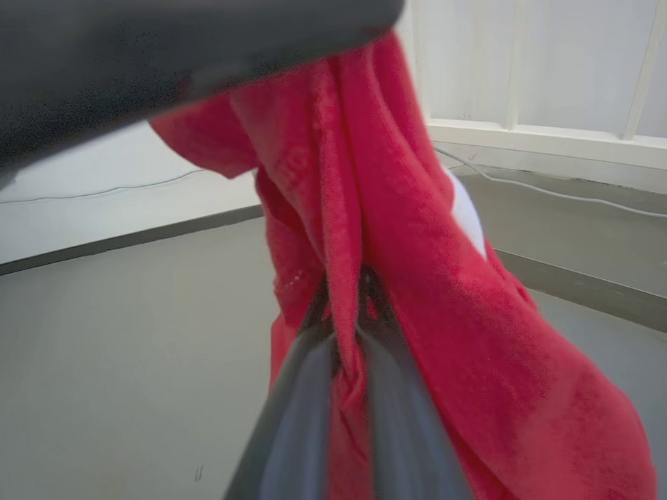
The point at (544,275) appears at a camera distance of sixty-four centimetres.
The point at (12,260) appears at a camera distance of one hundred seven centimetres.
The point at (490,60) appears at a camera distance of eighty-four centimetres.
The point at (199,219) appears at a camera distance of one hundred nine centimetres.
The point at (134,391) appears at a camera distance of sixty-six centimetres.
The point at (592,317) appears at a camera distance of fifty-nine centimetres.
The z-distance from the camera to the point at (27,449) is fifty-nine centimetres.
